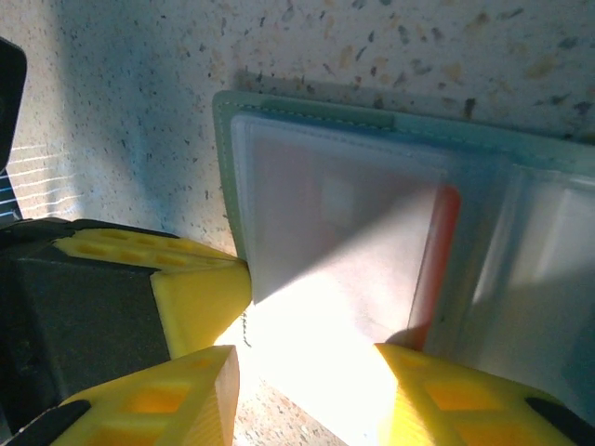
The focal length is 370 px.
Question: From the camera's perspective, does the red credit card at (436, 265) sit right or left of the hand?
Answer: right

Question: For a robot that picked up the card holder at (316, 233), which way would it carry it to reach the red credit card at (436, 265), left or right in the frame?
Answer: right

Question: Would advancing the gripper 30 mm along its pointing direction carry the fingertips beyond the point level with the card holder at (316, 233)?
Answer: yes

